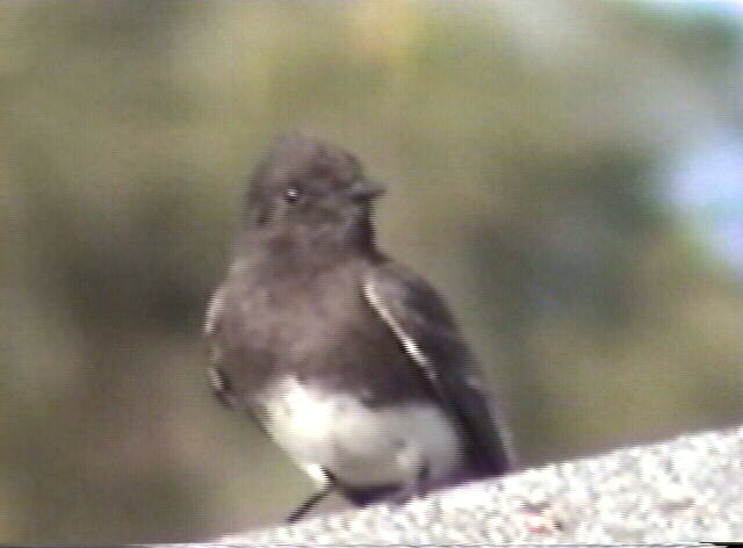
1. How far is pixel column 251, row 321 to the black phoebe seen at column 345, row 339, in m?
About 0.026 m
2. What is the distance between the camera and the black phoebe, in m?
About 0.412 m
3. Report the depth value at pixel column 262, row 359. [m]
About 0.413 m
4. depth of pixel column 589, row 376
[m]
About 0.420 m
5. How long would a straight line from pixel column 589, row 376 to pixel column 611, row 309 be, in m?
About 0.019 m
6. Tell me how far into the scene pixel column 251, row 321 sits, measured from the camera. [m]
About 0.416 m
